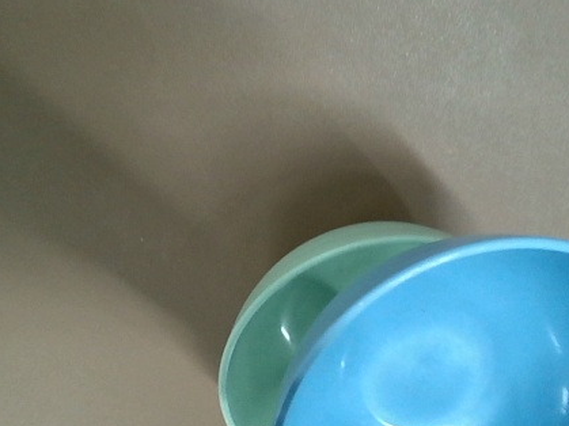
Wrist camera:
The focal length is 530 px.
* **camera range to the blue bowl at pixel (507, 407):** 0.18 metres
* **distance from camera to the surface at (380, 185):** 0.23 metres
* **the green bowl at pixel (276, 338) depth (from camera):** 0.23 metres
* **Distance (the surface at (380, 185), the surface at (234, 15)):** 0.09 metres
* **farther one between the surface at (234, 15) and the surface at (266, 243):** The surface at (266, 243)
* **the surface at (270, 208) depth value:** 0.23 metres
